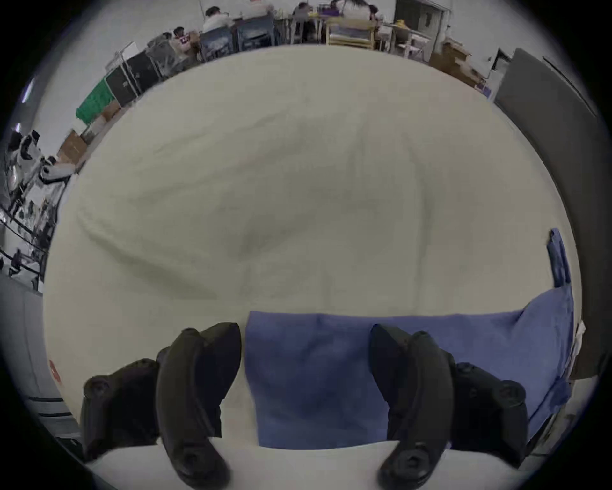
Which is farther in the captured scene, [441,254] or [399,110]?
[399,110]

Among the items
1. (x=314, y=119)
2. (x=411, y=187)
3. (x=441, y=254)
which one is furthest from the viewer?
(x=314, y=119)

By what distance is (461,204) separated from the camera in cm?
14.0

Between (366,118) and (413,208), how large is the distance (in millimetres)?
142

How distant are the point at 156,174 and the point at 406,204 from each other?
282 millimetres

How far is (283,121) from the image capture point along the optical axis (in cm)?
18.6

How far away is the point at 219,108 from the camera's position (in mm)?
217

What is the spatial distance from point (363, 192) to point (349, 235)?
0.138ft

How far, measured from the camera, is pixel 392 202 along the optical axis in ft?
0.46

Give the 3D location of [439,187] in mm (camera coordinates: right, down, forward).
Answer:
(136, -60, 147)

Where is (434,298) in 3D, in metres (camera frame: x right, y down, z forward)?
(0.097, 0.039, 0.111)

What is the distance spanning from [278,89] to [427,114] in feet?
0.84

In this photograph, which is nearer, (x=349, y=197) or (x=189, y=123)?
(x=349, y=197)

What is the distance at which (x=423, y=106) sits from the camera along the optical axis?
0.711 ft

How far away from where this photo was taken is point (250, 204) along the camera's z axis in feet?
0.47

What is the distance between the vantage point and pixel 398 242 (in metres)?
0.13

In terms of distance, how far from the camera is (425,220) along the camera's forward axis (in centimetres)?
13.3

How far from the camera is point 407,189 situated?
0.474 ft

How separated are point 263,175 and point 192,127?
0.18 meters

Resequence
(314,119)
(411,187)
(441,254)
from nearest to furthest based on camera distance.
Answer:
(441,254), (411,187), (314,119)

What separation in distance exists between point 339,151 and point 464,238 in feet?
0.49

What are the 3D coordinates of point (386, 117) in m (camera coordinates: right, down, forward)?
(0.109, -0.174, 0.191)
